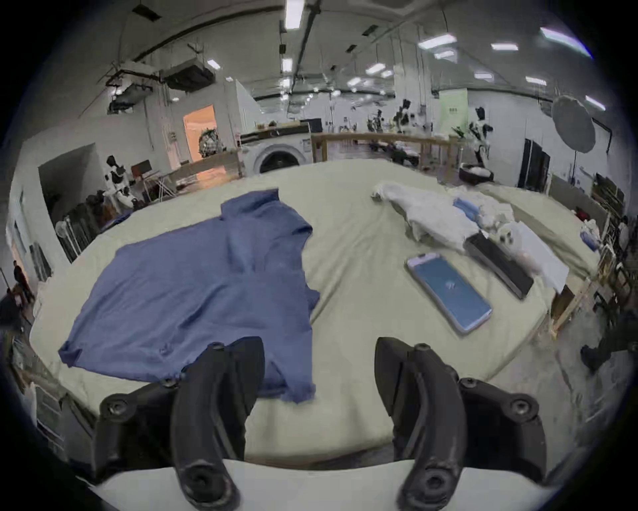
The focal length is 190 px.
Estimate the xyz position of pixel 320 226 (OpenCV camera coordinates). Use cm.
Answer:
(0.3, -6.3, 40.5)

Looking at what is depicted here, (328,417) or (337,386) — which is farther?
(337,386)

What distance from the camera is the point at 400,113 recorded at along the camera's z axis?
3172 millimetres

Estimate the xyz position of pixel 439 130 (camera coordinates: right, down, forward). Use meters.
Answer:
(3.226, -3.366, 3.661)

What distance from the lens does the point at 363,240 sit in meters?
0.349

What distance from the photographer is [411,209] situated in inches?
14.13

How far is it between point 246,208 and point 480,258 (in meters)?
0.573

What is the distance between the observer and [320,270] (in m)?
0.297

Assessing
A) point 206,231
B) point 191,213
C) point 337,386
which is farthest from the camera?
point 191,213

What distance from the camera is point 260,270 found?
304 millimetres

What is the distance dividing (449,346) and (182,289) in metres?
0.419

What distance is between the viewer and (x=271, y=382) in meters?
0.166

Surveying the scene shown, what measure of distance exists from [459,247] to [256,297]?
36.2cm

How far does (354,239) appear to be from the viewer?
35.4 centimetres

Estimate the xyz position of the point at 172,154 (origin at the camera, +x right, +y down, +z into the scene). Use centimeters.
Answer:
(-464.7, -321.3, 421.9)

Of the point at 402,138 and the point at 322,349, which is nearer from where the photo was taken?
the point at 322,349

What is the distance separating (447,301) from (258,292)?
267 millimetres

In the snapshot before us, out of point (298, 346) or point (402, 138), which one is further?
point (402, 138)

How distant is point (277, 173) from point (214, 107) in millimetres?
6230

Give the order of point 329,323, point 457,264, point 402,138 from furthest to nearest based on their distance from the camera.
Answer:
1. point 402,138
2. point 457,264
3. point 329,323

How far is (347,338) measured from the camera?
205 mm

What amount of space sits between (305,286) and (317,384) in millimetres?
131

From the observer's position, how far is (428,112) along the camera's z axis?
441.5cm
